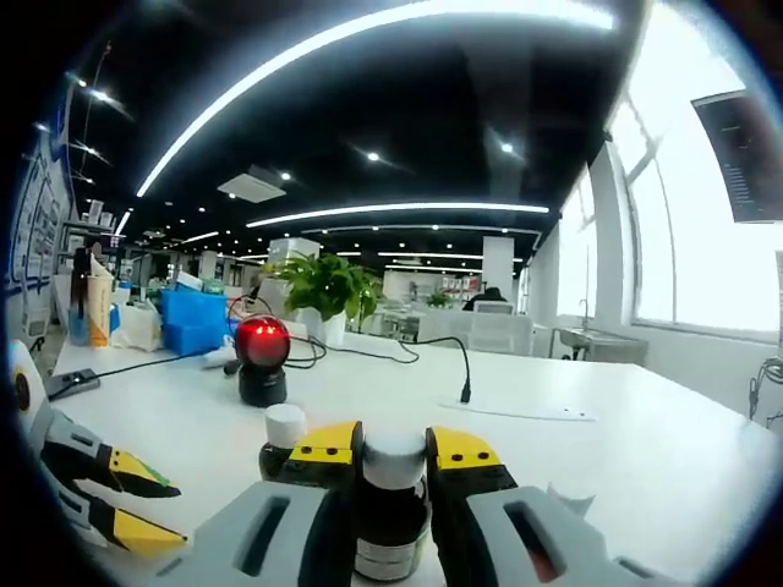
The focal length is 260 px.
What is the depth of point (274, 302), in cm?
163.4
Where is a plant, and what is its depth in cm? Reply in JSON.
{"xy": [327, 284], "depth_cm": 77.8}
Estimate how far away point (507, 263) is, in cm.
512.5
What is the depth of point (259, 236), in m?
5.306
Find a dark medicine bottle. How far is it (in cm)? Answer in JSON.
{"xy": [393, 504], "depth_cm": 9.3}
